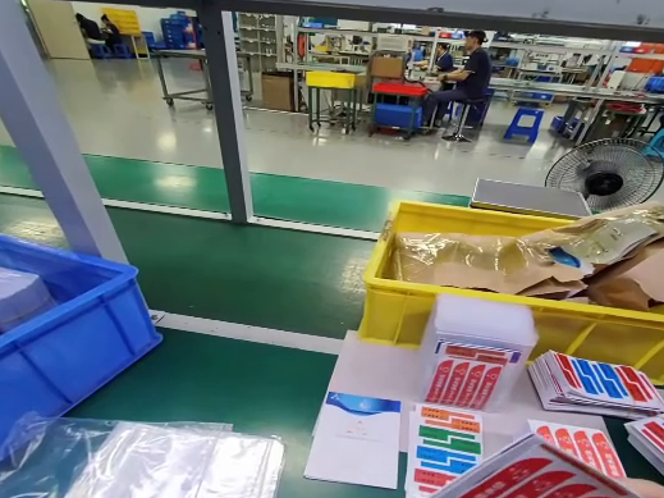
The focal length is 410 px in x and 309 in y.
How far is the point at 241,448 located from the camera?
1.410 ft

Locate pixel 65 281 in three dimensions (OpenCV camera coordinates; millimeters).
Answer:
(-362, 60, 574)

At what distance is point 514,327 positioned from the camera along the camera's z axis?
1.478 feet

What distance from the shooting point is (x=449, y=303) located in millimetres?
485

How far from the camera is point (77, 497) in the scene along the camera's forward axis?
0.368 m

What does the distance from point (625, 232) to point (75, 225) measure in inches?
29.50

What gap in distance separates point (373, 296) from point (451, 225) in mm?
320

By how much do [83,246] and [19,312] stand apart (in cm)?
17.6

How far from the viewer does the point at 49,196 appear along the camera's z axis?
485 millimetres

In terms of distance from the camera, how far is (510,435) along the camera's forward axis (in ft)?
1.479

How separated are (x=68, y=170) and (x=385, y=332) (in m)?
0.472

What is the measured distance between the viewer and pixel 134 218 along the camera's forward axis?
119.8 cm

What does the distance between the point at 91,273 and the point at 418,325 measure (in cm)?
45.0

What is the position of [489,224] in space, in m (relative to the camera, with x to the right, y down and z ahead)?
(0.300, -0.060, 0.760)

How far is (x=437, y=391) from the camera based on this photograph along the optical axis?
480mm

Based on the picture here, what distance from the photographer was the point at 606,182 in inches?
49.84

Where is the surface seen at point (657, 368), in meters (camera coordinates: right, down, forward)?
(0.478, 0.231, 0.543)

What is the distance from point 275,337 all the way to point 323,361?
0.090 metres
